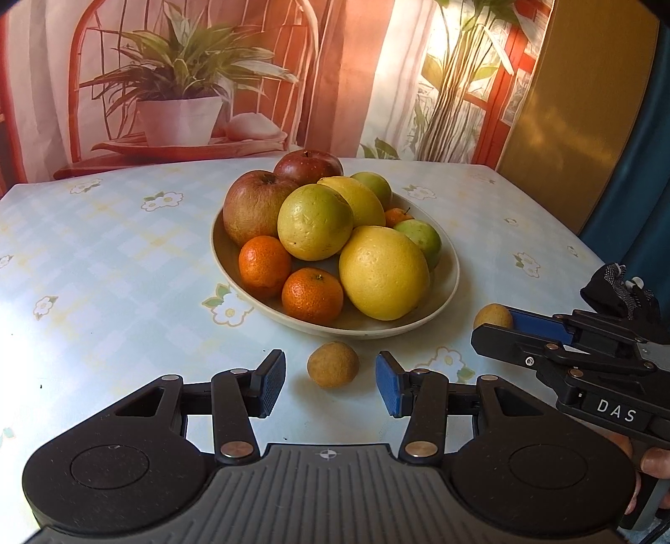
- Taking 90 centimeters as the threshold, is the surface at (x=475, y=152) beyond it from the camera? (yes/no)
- No
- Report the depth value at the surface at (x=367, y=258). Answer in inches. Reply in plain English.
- Relative to the camera, the surface at (x=367, y=258) sits at a depth of 7.2 inches.
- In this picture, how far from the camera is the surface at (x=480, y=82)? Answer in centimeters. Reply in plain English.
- The camera sees the surface at (x=480, y=82) at a depth of 49.1 centimeters.
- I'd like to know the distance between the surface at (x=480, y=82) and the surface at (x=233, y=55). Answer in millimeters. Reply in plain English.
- Straight-line distance, the surface at (x=480, y=82) to the surface at (x=233, y=55): 479 millimeters.
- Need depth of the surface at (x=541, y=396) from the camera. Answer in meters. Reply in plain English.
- The distance between the lens and the surface at (x=541, y=396) is 0.183 meters.
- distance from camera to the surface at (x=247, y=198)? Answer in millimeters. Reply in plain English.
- The surface at (x=247, y=198) lies at roughly 206 millimeters from the camera.
